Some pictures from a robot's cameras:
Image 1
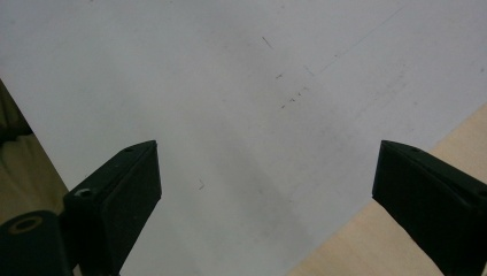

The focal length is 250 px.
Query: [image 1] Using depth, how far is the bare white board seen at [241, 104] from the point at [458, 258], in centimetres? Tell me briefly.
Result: Just about 19.6 centimeters.
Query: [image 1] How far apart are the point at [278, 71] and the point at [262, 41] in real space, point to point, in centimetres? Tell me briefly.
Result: About 3.5 centimeters, straight-line.
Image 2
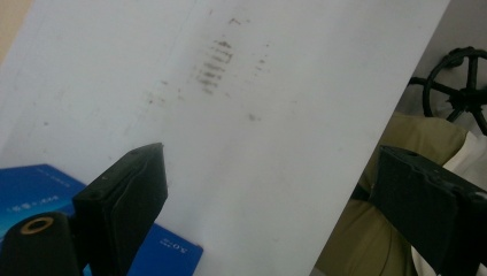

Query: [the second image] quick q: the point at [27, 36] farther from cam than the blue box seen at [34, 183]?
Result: Yes
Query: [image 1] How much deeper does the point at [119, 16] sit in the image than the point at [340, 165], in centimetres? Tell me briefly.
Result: Close to 3.9 centimeters.
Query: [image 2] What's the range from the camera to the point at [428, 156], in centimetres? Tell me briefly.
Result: Maybe 42.1 centimeters.
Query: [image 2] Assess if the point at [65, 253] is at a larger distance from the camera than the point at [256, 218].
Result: No
